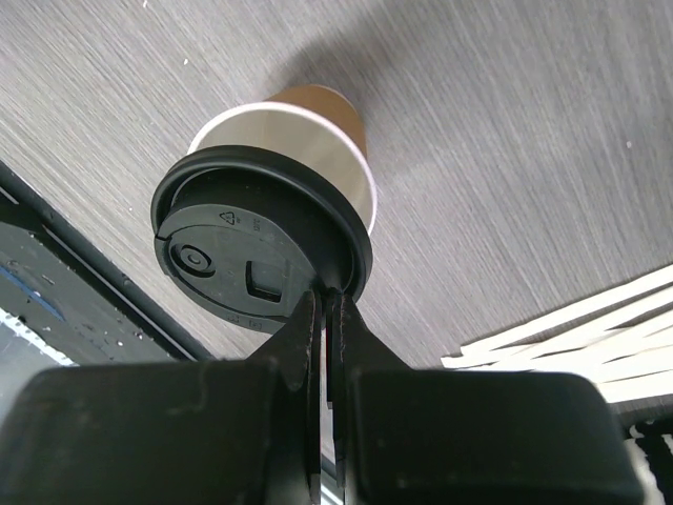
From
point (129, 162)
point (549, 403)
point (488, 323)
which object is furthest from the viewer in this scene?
point (488, 323)

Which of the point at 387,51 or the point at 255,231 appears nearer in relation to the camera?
the point at 255,231

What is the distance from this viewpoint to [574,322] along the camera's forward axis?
31.7 centimetres

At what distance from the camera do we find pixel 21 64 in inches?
10.18

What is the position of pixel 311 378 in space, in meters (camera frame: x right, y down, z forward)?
(-0.005, 0.022, 0.072)

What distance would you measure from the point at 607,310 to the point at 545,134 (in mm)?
153

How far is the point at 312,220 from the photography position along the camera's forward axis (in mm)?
140

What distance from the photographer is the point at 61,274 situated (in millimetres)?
364

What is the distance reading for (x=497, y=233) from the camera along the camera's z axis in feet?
0.933

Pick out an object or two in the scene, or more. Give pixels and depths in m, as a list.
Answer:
- small brown paper cup (321, 120): 0.165 m

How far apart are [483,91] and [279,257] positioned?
16.6cm

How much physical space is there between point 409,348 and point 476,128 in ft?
0.647

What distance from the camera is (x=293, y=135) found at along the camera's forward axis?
0.158m

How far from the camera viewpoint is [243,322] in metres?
0.175

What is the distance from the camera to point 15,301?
1.271 ft

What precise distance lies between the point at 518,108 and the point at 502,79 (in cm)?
2.0

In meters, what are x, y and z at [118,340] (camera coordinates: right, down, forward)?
(-0.218, 0.088, 0.405)

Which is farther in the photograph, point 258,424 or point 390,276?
point 390,276
